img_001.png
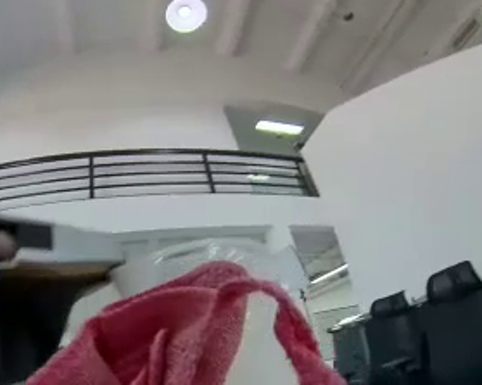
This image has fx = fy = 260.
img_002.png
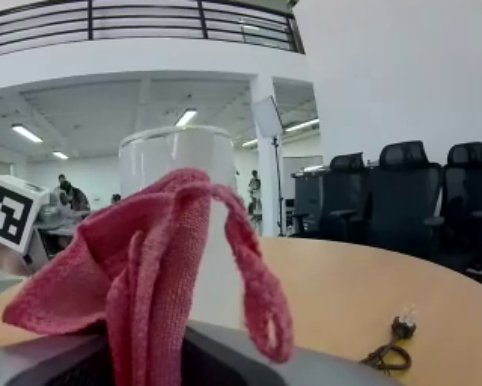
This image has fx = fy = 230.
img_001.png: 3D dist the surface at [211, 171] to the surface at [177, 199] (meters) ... 0.89
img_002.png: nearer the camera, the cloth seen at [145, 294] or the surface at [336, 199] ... cloth seen at [145, 294]
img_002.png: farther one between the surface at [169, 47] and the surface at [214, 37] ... surface at [214, 37]
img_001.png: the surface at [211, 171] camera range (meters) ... 3.95
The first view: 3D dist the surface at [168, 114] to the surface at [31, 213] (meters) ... 2.76
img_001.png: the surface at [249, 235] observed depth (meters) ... 3.43
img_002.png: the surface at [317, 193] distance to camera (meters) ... 2.66
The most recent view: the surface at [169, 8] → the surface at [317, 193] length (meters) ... 3.11
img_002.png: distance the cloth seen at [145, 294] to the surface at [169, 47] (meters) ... 3.17
